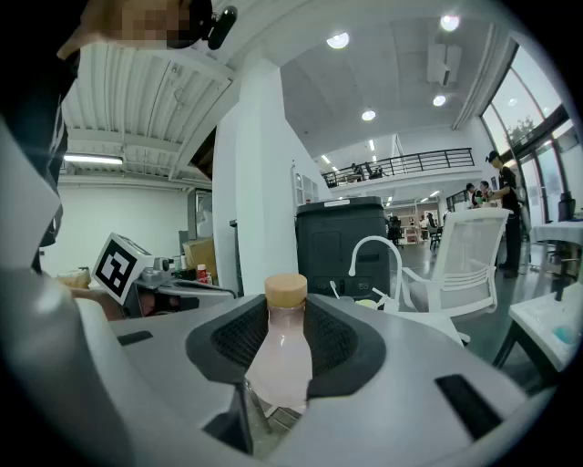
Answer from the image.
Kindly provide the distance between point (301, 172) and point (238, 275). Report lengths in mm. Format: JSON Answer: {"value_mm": 1986}
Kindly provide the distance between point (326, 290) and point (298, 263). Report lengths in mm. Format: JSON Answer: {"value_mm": 237}
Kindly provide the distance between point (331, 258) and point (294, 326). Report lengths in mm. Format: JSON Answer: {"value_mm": 681}
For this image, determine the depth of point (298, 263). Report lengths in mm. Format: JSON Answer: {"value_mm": 846}
